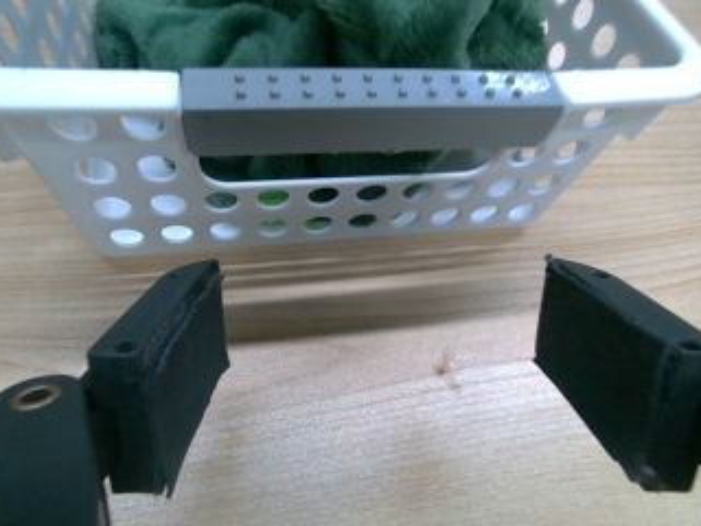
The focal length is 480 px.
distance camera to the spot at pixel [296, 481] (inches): 4.9
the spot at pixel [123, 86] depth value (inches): 3.4
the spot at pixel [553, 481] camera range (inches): 5.3
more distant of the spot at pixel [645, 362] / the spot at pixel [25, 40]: spot at pixel [25, 40]
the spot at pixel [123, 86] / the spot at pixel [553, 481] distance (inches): 5.7
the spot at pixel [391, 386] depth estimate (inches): 5.6
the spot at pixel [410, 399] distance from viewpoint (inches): 5.5
